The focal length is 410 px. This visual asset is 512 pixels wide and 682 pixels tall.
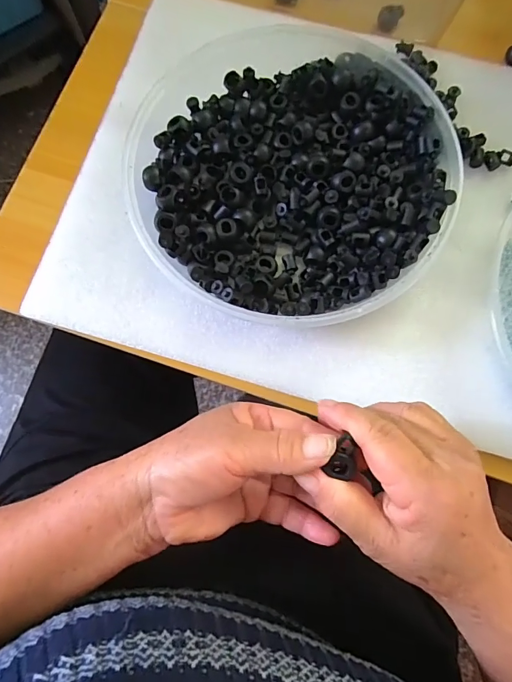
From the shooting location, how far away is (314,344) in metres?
0.298

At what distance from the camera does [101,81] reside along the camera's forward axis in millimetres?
401

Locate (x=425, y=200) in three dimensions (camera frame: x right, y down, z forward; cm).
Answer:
(12.1, -10.0, 29.0)

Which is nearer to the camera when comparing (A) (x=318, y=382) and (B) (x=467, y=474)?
(B) (x=467, y=474)

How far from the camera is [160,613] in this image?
180mm

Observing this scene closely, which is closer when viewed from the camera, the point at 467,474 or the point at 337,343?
the point at 467,474

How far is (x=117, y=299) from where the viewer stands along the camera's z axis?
307 mm

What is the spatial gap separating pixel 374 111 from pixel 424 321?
173 mm

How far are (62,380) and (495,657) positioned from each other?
0.399 m

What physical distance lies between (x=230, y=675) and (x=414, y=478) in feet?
0.358

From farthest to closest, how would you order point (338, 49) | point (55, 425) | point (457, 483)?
point (55, 425)
point (338, 49)
point (457, 483)

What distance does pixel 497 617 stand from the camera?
0.198 metres

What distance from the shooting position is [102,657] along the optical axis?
152 mm

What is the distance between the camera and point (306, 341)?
298 millimetres

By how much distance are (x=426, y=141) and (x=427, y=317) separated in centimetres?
13.1

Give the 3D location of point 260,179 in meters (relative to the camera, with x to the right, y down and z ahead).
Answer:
(0.003, -0.123, 0.309)

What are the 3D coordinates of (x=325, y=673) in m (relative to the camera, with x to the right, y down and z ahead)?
(0.029, 0.142, 0.174)

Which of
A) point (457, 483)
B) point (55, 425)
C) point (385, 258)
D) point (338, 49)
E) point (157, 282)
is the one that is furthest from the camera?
point (55, 425)

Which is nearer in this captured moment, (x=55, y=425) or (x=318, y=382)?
(x=318, y=382)

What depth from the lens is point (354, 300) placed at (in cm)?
27.9

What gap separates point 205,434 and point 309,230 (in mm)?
175

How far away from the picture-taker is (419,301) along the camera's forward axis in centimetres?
30.3

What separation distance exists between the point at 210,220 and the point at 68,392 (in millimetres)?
233
